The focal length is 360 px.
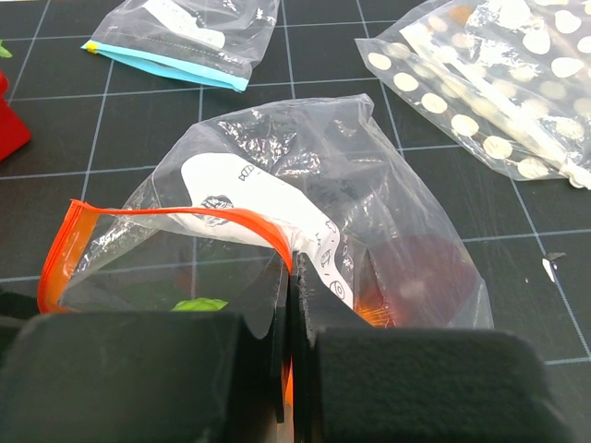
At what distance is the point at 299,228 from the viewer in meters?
0.16

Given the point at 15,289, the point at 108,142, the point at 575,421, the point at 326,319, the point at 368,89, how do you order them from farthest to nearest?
the point at 368,89
the point at 108,142
the point at 15,289
the point at 575,421
the point at 326,319

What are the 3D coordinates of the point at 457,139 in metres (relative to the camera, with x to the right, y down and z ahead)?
(0.169, -0.086, 0.379)

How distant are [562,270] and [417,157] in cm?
16.4

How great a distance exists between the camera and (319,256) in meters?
0.16

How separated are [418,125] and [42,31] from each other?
1.576 feet

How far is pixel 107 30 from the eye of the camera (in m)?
0.43

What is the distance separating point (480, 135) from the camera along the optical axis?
382 mm

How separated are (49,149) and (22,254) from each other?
4.63 inches

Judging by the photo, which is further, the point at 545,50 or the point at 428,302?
the point at 545,50

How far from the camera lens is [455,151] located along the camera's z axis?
0.37 meters

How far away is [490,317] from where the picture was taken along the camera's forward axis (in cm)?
29.2

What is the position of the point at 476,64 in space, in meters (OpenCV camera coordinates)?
(0.207, -0.181, 0.412)

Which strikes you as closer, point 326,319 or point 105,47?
point 326,319

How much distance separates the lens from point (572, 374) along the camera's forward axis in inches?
10.80

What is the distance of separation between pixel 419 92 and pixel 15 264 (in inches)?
17.10

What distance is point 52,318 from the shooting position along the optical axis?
0.113 feet
